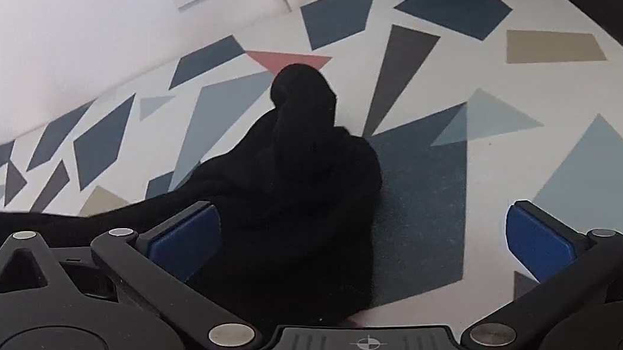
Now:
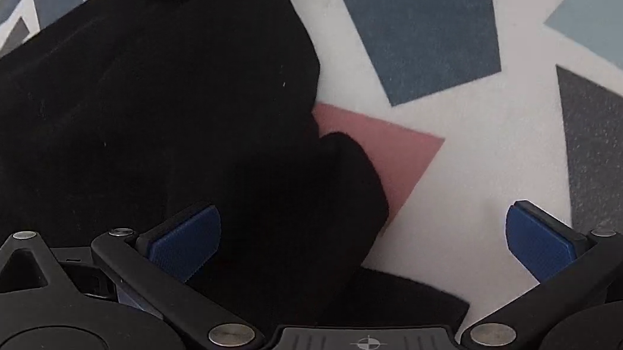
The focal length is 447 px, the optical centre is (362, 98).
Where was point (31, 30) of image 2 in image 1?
[70, 177]
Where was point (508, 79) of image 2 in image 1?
[467, 287]
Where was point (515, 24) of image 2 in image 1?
[483, 227]
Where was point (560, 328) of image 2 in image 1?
on the gripper
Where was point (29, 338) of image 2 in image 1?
on the gripper
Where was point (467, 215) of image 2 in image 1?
out of view
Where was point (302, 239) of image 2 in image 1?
out of view
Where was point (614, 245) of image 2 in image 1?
on the gripper
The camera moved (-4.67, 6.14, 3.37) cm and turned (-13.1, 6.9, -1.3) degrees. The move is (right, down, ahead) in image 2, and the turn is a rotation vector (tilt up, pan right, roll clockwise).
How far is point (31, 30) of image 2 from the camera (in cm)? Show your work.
Same point in image 1: (70, 177)
Lens distortion: too large to triangulate
Depth by eye ≈ 37.8 cm
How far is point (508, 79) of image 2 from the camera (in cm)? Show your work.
Same point in image 1: (467, 287)
Lens distortion: too large to triangulate
Depth by eye ≈ 22.0 cm
